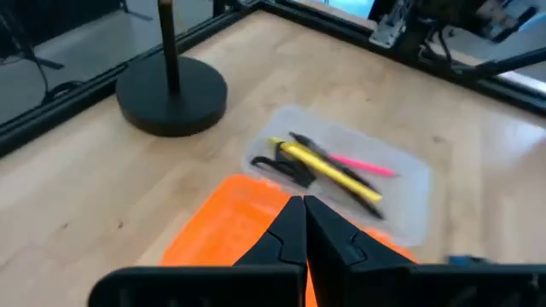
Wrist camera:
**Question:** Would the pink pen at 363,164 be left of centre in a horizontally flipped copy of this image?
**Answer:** Yes.

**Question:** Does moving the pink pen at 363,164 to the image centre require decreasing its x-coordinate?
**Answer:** Yes.

